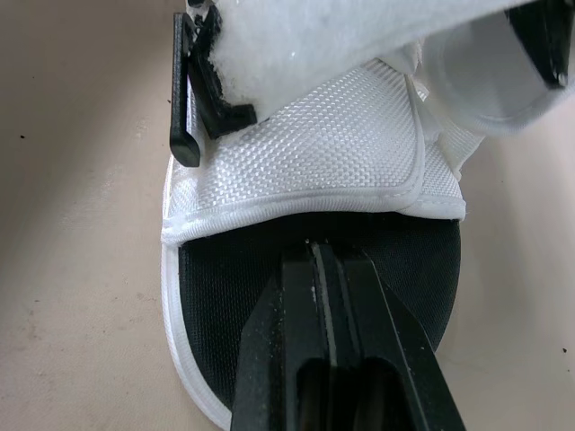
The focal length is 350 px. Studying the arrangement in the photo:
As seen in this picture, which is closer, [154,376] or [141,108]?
[154,376]

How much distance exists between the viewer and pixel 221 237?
9.0 centimetres

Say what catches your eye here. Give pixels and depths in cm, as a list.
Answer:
- black footbed [223, 298]: 8.8 cm

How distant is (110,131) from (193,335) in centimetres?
8.1

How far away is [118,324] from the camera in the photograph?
3.88 inches

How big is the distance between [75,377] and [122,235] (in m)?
0.041

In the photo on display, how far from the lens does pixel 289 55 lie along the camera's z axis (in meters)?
0.065

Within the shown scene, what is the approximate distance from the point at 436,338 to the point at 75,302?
0.351 feet

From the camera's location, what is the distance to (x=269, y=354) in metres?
0.058

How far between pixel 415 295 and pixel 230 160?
2.73 inches

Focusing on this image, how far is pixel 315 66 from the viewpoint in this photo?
6.4cm

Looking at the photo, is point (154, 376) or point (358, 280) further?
point (154, 376)

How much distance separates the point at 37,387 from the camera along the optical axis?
0.088 metres

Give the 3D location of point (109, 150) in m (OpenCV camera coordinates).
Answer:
(-0.062, -0.023, 0.122)

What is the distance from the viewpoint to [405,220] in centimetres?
11.1

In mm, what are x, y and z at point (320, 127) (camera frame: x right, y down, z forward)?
(8, -22, 88)

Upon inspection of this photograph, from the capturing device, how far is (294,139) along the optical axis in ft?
0.278
